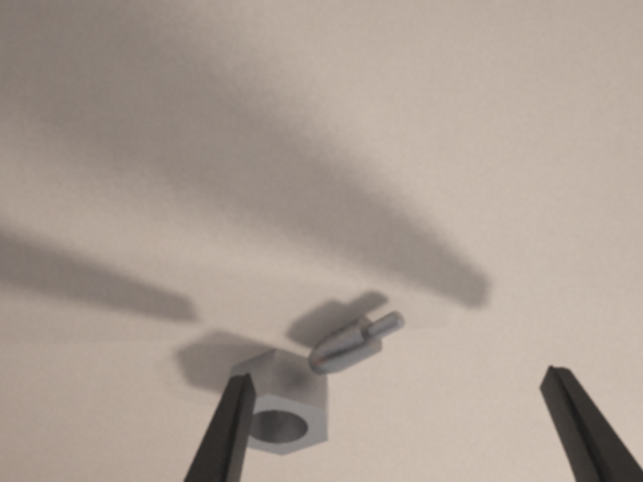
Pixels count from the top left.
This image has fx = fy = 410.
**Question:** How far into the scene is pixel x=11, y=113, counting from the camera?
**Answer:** 0.092 m

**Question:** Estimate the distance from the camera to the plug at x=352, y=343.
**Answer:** 0.118 m

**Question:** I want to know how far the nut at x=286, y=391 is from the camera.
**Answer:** 0.125 m

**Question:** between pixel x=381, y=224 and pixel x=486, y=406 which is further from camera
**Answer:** pixel x=486, y=406

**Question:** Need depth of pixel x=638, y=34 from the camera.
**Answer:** 0.076 m

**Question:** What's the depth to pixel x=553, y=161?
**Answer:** 0.092 m

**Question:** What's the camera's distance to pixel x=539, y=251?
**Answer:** 0.108 m

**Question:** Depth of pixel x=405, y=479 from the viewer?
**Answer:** 0.191 m

